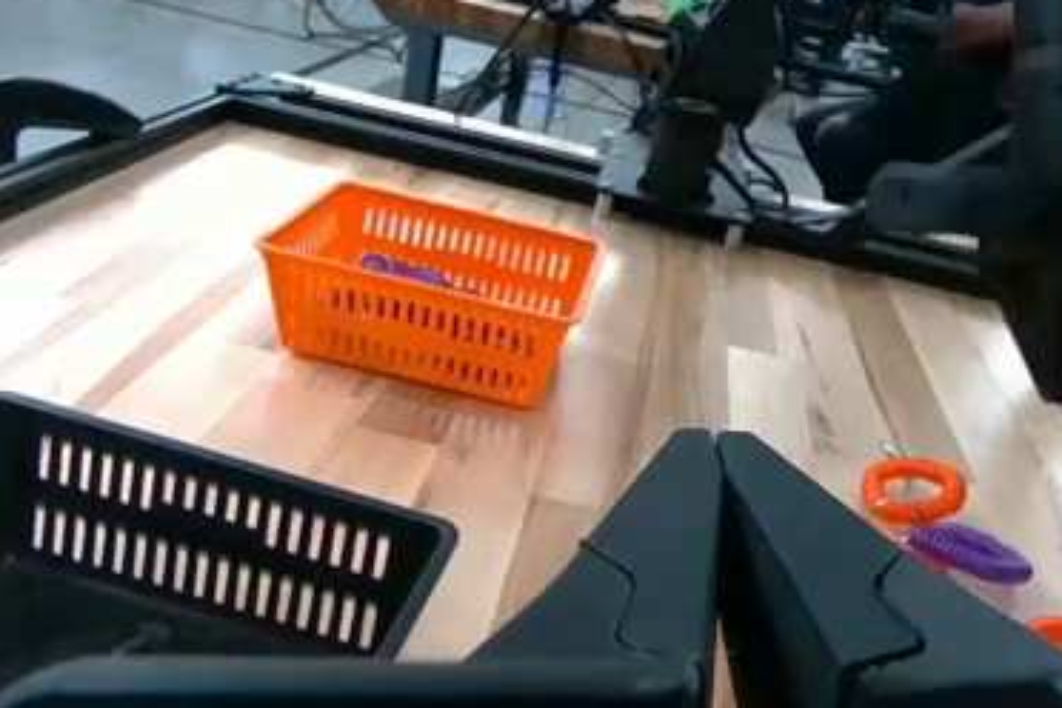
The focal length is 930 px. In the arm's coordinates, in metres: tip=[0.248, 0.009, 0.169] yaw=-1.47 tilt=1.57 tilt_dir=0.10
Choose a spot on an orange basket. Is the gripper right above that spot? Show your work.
Orange basket: at (469, 338)
Spot straight below the gripper: below the picture
Gap right in the picture ~ -0.068 m
Gap up in the picture ~ 0.304 m
Picture right, in the arm's axes = (cos(yaw), sin(yaw)) = (cos(-1.47), sin(-1.47)) = (0.101, -0.995)
Picture up, in the arm's axes = (-sin(yaw), cos(yaw)) = (0.995, 0.101)
Move = gap right * picture right + gap up * picture up = -0.068 * (0.101, -0.995) + 0.304 * (0.995, 0.101) = (0.296, 0.098) m
New position = tip + move = (0.248, 0.009) + (0.296, 0.098) = (0.544, 0.107) m
Length of the move = sqrt(0.296**2 + 0.098**2) = 0.312 m
Lined up (within 0.02 m)? 0.312 >= 0.02, so no
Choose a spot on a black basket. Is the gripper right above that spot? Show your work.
Black basket: at (44, 538)
Spot straight below the gripper: below the picture
Gap right in the picture ~ -0.173 m
Gap up in the picture ~ 0.154 m
Picture right, in the arm's axes = (cos(yaw), sin(yaw)) = (cos(-1.47), sin(-1.47)) = (0.101, -0.995)
Picture up, in the arm's axes = (-sin(yaw), cos(yaw)) = (0.995, 0.101)
Move = gap right * picture right + gap up * picture up = -0.173 * (0.101, -0.995) + 0.154 * (0.995, 0.101) = (0.136, 0.188) m
New position = tip + move = (0.248, 0.009) + (0.136, 0.188) = (0.384, 0.197) m
Length of the move = sqrt(0.136**2 + 0.188**2) = 0.232 m
Lined up (within 0.02 m)? 0.232 >= 0.02, so no
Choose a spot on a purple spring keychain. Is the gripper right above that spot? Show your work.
Purple spring keychain: at (963, 549)
Spot straight below the gripper: below the picture
Gap right in the picture ~ 0.161 m
Gap up in the picture ~ 0.243 m
Picture right, in the arm's axes = (cos(yaw), sin(yaw)) = (cos(-1.47), sin(-1.47)) = (0.101, -0.995)
Picture up, in the arm's axes = (-sin(yaw), cos(yaw)) = (0.995, 0.101)
Move = gap right * picture right + gap up * picture up = 0.161 * (0.101, -0.995) + 0.243 * (0.995, 0.101) = (0.258, -0.136) m
New position = tip + move = (0.248, 0.009) + (0.258, -0.136) = (0.506, -0.127) m
Length of the move = sqrt(0.258**2 + (-0.136)**2) = 0.292 m
Lined up (within 0.02 m)? 0.292 >= 0.02, so no
